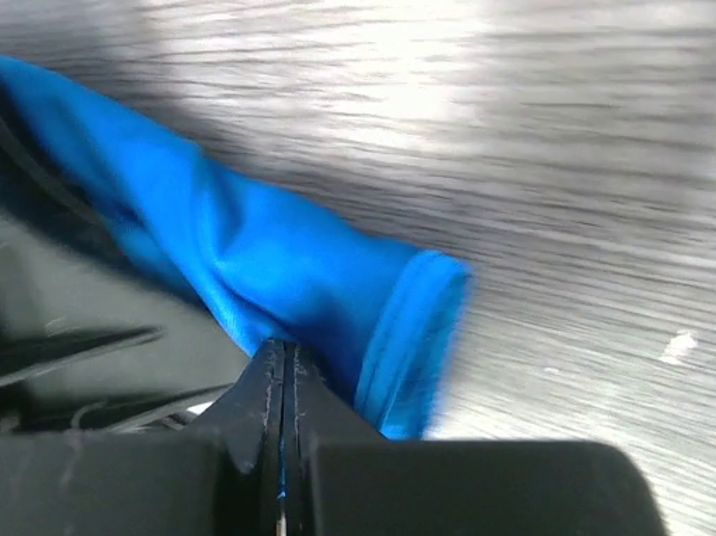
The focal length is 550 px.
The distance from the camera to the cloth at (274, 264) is 0.122 m.
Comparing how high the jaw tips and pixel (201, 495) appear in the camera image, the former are higher.
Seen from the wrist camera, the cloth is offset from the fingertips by 0.002 m left.
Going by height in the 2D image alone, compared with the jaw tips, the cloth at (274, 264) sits higher.
